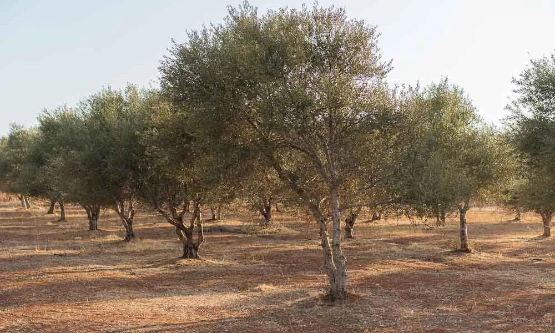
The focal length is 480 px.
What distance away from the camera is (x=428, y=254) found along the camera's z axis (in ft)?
120

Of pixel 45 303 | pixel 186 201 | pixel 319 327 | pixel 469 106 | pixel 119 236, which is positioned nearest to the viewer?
pixel 319 327

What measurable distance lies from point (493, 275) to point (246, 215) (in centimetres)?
4269

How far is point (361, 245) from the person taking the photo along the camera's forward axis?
4150cm

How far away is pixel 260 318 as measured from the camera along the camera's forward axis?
16.9 metres

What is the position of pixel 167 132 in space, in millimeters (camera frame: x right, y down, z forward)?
(-5277, -1643, 23203)

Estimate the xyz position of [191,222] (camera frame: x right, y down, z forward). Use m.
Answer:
(-5.55, 3.64, 31.17)

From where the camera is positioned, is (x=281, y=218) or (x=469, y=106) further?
(x=281, y=218)

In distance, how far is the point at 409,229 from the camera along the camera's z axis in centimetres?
5594

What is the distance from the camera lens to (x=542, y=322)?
627 inches

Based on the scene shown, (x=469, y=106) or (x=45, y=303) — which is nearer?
(x=45, y=303)

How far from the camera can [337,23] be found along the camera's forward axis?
18078 millimetres

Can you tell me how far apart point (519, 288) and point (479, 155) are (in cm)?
1429

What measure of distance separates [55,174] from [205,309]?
88.3 feet

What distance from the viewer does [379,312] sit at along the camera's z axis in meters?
17.4

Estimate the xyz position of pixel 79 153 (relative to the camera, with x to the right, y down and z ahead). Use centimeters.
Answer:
(-1313, -87, 3198)

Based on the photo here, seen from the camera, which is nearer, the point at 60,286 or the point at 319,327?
the point at 319,327

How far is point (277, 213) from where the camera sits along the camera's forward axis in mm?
71812

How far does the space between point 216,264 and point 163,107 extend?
10.5 meters

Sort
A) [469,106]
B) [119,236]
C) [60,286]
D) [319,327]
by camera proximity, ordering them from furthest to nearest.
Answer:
[119,236]
[469,106]
[60,286]
[319,327]

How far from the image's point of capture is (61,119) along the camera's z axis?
49156 millimetres

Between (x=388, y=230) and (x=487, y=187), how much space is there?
2094cm

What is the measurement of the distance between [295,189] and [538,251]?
27521 mm
